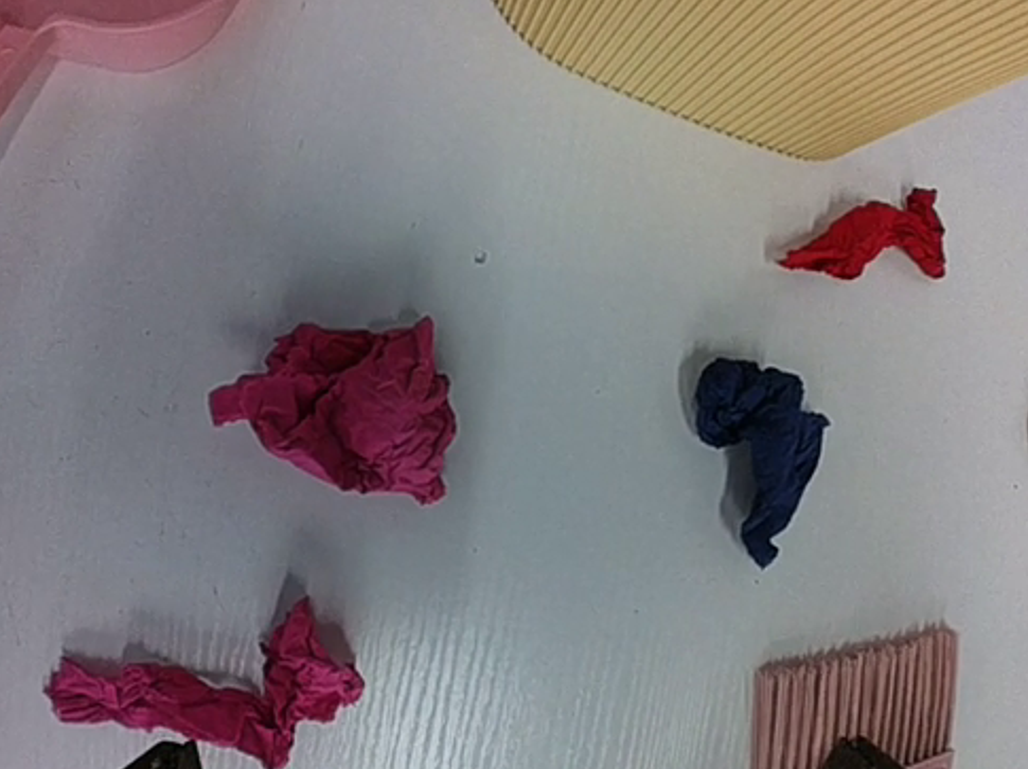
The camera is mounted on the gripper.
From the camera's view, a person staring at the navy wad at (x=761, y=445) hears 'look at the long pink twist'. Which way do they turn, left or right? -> Left
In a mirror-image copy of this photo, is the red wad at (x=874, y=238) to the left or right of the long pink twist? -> Left
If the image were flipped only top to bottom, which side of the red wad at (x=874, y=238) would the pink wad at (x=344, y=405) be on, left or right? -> Left
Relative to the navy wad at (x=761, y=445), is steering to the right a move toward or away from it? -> Toward
